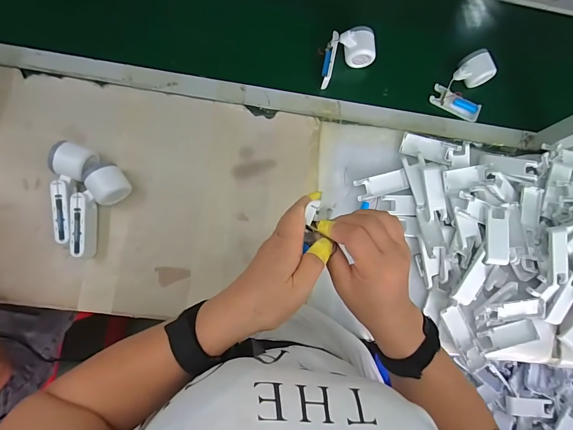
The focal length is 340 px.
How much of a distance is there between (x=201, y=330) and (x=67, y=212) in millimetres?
398

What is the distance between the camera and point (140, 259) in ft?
1.957

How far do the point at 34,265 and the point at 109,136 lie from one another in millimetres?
249

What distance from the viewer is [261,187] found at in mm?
622

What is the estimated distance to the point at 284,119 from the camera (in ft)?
2.098

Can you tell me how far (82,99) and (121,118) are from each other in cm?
7.3

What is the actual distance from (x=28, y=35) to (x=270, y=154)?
97.4 cm

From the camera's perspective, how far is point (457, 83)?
661mm

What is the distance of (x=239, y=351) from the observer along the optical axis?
319 millimetres

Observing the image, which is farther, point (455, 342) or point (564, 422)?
point (564, 422)

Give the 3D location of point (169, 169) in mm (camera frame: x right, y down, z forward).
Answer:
(-212, -83, 625)

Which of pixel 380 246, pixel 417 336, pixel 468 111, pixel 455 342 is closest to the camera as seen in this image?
pixel 380 246

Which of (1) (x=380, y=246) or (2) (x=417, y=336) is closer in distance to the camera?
(1) (x=380, y=246)

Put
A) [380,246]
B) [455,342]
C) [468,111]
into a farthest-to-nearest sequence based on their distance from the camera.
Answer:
1. [468,111]
2. [455,342]
3. [380,246]

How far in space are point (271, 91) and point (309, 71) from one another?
0.296 feet

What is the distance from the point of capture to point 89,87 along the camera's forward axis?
619mm

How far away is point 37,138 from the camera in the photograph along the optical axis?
60.4cm

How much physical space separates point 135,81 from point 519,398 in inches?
40.71

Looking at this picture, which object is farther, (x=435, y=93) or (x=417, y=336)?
(x=435, y=93)

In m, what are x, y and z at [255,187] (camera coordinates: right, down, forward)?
(-0.055, -0.051, 0.623)

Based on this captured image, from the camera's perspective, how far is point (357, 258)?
28.4 centimetres

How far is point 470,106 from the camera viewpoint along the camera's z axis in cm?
65.5

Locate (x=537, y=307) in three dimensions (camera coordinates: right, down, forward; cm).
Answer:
(45.2, 16.5, 58.4)
